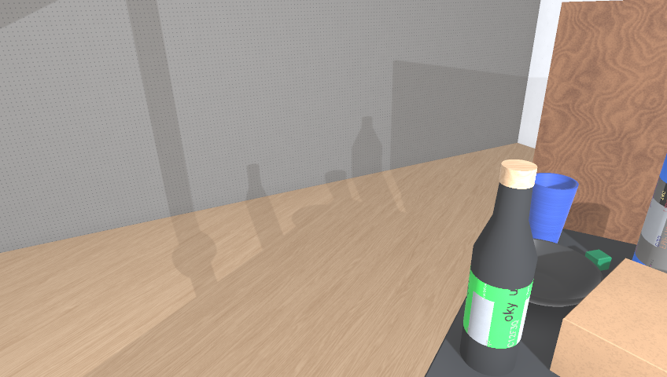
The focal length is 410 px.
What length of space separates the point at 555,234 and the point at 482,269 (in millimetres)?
326

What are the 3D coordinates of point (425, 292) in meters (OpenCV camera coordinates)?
(0.425, 0.479, 1.863)

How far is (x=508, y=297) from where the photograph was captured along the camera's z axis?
1.283 feet

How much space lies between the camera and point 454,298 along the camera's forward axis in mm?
1823

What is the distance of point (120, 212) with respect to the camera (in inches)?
97.89

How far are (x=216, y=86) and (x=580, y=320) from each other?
2.386 m

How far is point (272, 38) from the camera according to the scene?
2.497 metres

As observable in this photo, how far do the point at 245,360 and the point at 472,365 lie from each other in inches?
50.34

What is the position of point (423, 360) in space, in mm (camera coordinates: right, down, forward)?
(336, 640, 1511)

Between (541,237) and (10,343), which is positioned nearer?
(541,237)

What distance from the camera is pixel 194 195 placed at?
8.679ft

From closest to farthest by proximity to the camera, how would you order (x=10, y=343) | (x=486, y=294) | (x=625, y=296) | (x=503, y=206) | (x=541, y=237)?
(x=503, y=206)
(x=486, y=294)
(x=625, y=296)
(x=541, y=237)
(x=10, y=343)

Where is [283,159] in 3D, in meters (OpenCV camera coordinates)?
(-0.347, -0.205, 2.822)

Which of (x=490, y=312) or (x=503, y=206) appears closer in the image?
(x=503, y=206)

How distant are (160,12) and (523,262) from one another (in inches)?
93.13

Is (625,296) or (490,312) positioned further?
(625,296)

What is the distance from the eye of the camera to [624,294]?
1.442ft

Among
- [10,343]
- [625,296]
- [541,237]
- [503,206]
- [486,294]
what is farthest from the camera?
[10,343]

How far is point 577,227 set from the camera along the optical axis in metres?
1.034

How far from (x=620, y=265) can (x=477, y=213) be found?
2134mm

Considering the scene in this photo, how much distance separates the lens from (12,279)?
2055 millimetres

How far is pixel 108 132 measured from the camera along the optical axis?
2.299m

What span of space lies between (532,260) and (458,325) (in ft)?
0.535
